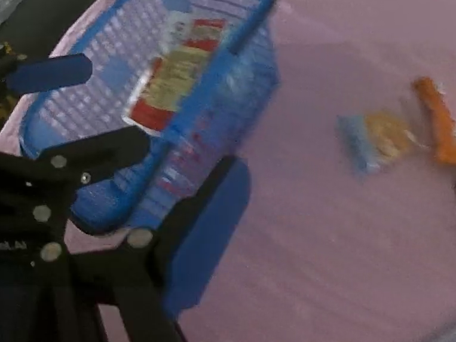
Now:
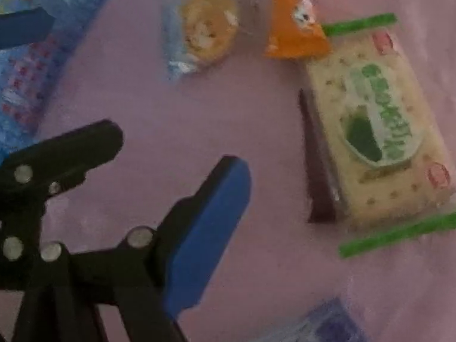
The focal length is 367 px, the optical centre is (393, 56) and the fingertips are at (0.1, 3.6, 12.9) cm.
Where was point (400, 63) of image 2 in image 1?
out of view
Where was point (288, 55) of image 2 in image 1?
[453, 161]
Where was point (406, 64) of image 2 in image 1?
out of view
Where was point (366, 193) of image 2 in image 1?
out of view
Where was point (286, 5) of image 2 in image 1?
[446, 128]
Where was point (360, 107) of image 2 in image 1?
out of view
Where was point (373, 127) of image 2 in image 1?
out of view
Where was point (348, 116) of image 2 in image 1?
out of view
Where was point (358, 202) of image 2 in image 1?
out of view
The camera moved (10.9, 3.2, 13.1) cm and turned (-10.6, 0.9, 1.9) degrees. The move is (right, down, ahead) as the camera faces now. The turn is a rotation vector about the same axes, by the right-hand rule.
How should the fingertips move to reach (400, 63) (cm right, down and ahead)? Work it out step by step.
Match in image 1: out of view, so can't triangulate
Estimated depth ≈ 20.5 cm
Right of the camera = (x - centre x) * depth / focal length = (400 - 393) * 20.5 / 367 = 0.4 cm
Down from the camera = (y - centre y) * depth / focal length = (63 - 56) * 20.5 / 367 = 0.4 cm
From the fingertips = (right, down, depth) - fingertips = (0.4, 0.4, 20.5) - (0.1, 3.6, 12.9) = (0.3, -3.2, 7.6) cm
Is that point where the fingertips would close? no
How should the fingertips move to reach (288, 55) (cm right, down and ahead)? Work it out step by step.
Match in image 1: (453, 161)
Lens distortion: small
With the camera's turn undone = (453, 161) rotated by (10.6, -0.9, -1.9) degrees = (447, 88)
Disparity in x = 447 - 288 = 159 px
Pixels from centre = 447 - 393 = 54 px
Depth = (focal length * move right - pixels from centre * move ahead) / disparity = (367 * 10.9 - 54 * 13.1) / 159 = (4000.3 - 707.4) / 159 = 3292.9 / 159 = 20.7 cm
Right of the camera ≈ -6.1 cm
Down from the camera ≈ 0.0 cm
From the fingertips = (right, down, depth) - fingertips = (-6.1, 0.0, 20.7) - (0.1, 3.6, 12.9) = (-6.2, -3.6, 7.8) cm
Is that point where the fingertips would close? no
